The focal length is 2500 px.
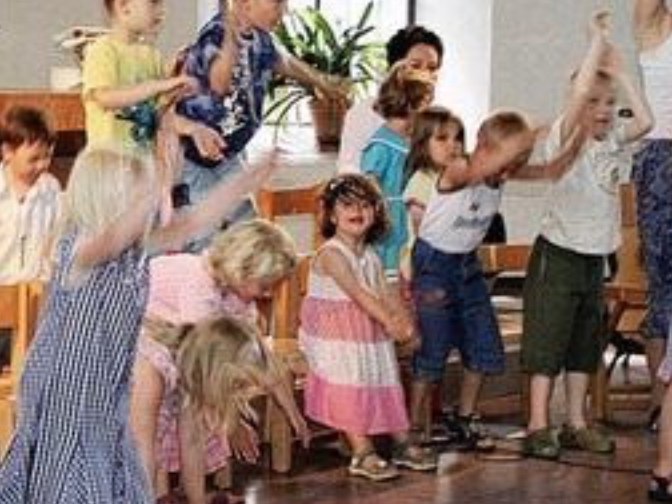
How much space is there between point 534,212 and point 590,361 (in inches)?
152

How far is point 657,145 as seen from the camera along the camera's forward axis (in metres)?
7.76

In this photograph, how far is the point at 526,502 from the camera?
7283 millimetres

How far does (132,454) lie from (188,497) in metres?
0.96

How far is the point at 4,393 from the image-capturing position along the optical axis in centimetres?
673

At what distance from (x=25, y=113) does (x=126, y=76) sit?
37cm

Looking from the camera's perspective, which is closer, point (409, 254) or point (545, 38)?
point (409, 254)

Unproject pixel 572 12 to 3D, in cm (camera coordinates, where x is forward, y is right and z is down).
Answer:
(1186, 111, -113)

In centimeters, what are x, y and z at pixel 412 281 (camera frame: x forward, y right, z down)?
(789, 24, 9)

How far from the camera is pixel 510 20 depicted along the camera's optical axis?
11.9 metres

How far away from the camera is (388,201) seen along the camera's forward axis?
27.1ft

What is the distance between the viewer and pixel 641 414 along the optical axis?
29.1 ft

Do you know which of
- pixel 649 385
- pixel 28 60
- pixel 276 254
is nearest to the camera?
pixel 276 254

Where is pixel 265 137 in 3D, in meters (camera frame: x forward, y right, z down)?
(12.14, -0.34, -0.56)

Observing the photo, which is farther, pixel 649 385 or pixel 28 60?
pixel 28 60

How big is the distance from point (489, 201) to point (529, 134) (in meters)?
0.26

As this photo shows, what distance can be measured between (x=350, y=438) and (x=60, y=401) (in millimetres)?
2135

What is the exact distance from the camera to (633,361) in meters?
10.00

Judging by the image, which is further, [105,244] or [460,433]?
[460,433]

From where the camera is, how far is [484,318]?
7890 millimetres

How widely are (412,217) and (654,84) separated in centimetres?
108

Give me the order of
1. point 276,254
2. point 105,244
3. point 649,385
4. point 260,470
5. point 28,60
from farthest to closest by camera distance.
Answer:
point 28,60
point 649,385
point 260,470
point 276,254
point 105,244

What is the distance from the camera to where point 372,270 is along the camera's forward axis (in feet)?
24.4
